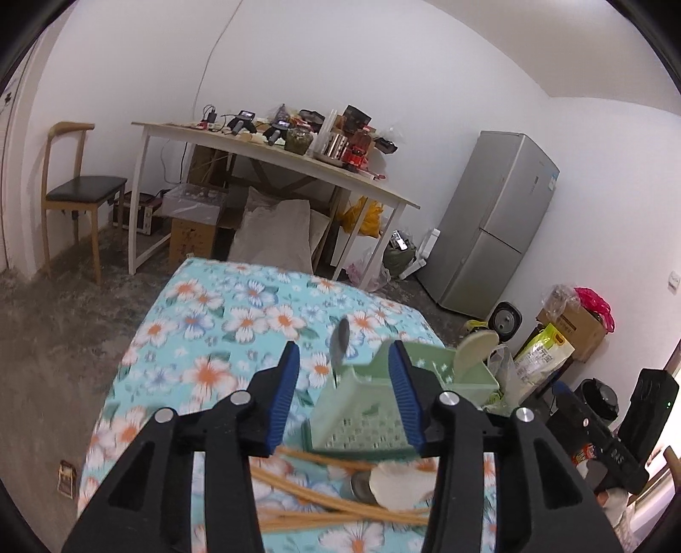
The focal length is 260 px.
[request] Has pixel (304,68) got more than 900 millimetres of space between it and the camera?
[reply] Yes.
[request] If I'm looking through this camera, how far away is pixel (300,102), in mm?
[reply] 1677 millimetres.
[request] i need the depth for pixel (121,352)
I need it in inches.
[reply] 25.4 inches.
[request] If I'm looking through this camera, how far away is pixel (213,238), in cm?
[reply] 108.4 centimetres.
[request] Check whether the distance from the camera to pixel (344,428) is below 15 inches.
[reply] Yes.
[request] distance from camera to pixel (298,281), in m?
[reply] 0.488 metres.
